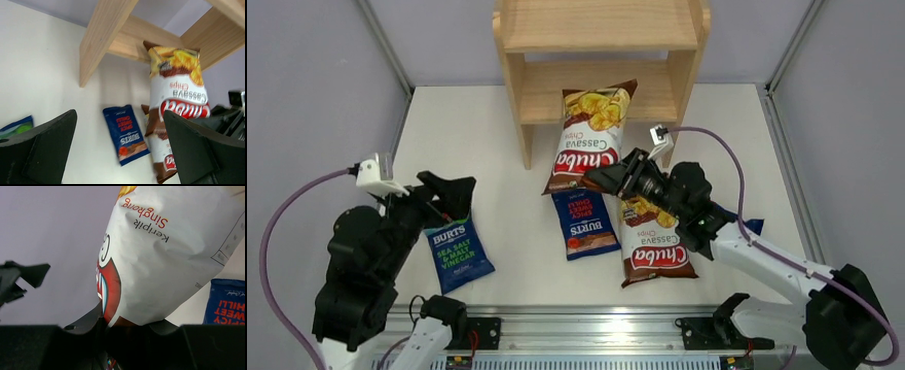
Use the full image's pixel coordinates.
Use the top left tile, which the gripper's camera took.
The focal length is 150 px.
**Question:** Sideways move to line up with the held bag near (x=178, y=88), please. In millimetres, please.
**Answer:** 126mm right

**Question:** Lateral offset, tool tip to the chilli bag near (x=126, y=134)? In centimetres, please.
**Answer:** 1.3cm right

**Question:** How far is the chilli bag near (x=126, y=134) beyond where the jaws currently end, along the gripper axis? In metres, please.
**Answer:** 0.146m

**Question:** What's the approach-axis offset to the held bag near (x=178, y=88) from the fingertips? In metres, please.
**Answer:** 0.147m

